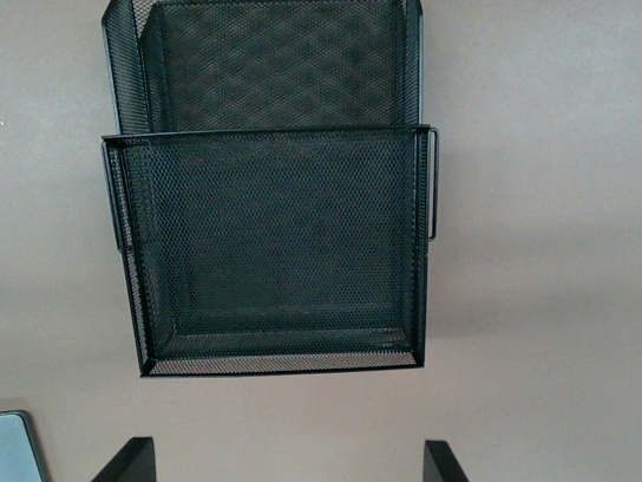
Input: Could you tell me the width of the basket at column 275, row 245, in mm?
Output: 249 mm.
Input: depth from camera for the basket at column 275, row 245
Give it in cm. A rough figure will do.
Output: 50 cm.
